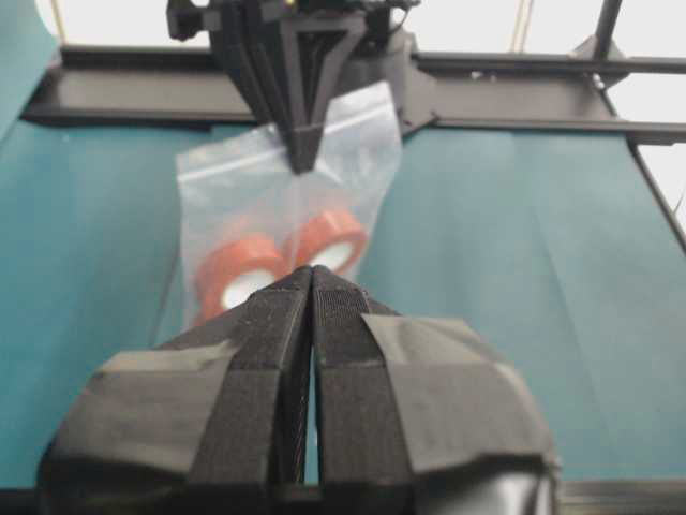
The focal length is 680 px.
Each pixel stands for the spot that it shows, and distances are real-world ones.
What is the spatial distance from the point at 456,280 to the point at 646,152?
12.79 inches

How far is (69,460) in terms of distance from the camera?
0.208 feet

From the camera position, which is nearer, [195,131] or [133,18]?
[195,131]

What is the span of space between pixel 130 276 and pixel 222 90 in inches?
13.81

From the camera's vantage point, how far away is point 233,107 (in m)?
0.815

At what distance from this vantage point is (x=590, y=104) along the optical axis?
0.824 metres

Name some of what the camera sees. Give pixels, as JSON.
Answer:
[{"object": "bag", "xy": [230, 182]}]

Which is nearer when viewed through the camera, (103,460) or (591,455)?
(103,460)

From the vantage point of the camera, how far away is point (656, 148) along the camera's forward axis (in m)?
0.757

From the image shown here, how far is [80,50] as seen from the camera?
3.024 feet

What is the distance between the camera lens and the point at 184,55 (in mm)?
912

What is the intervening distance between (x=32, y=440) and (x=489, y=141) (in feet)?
1.766

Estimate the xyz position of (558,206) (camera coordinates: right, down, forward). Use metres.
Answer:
(0.221, -0.046, 0.661)

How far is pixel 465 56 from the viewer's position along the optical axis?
889 mm

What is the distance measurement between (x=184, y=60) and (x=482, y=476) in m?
0.921

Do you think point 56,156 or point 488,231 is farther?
point 56,156

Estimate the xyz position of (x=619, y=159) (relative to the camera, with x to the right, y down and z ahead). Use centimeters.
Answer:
(30.9, -10.1, 73.1)

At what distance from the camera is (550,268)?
590 mm
